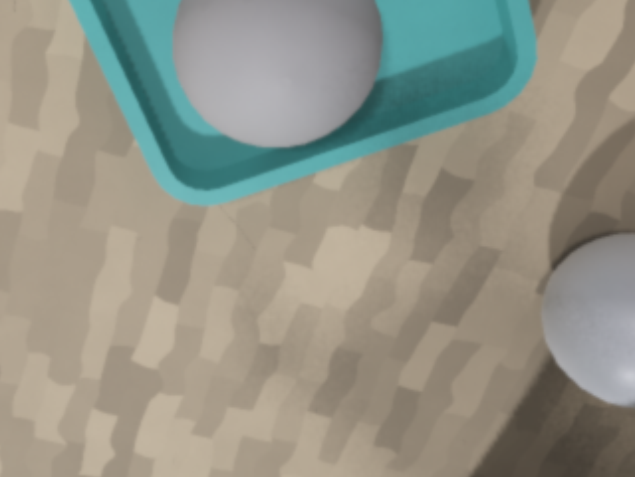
1. farther from camera: point (44, 245) than the ball @ (276, 40)? Yes or no?
yes
2. Find the distance between point (256, 10) and the ball @ (276, 40). Reply in plain English.
Straight line: 1.0 centimetres.
3. Point (256, 10) or point (157, 428), which one's closer? Reply in plain English.
Point (256, 10), by the look of it.
4. Of point (479, 92) and point (78, 354), which sits deeper in the scene? Reply in plain English.
Point (78, 354) lies farther out.
5. How far do you reckon point (157, 428) is from point (479, 92)? Reply in plain English.
About 21.7 centimetres, straight-line.
6. Tell me how far it is between point (78, 354) and point (44, 245). Reply in plain English.
About 6.0 centimetres, straight-line.
